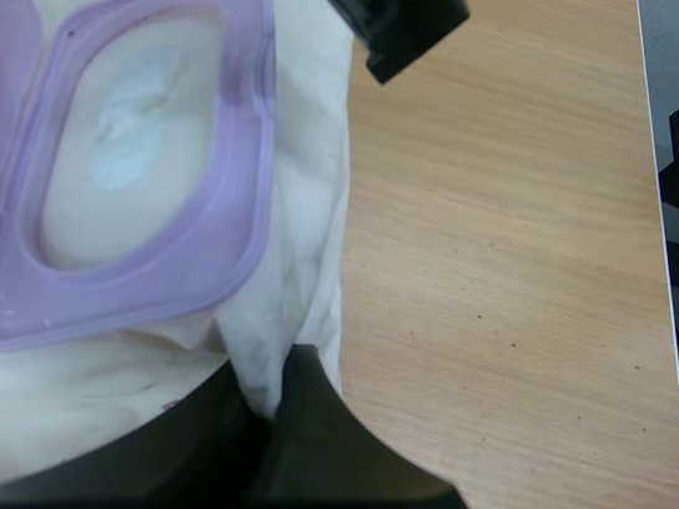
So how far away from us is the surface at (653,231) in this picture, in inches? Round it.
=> Roughly 9 in.
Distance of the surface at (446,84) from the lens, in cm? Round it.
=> Roughly 25 cm.
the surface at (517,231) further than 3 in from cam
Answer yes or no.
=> Yes.
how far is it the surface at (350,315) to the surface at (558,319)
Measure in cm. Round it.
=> Roughly 9 cm.
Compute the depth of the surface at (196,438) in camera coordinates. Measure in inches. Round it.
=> Roughly 3 in.
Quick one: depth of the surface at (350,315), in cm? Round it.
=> Roughly 18 cm.
